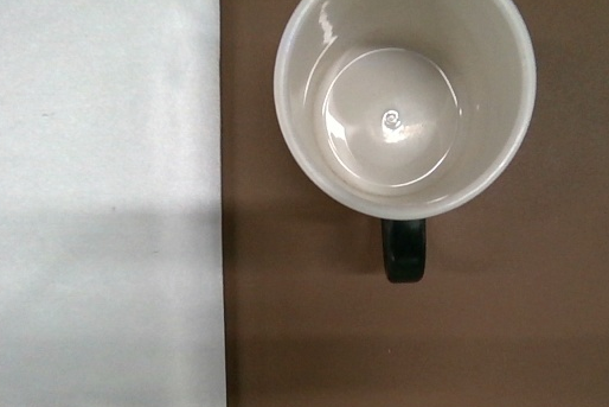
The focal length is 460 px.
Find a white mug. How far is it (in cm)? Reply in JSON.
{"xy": [404, 91], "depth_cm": 24.7}
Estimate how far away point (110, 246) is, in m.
0.266
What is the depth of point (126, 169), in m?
0.259
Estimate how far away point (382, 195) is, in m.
0.250
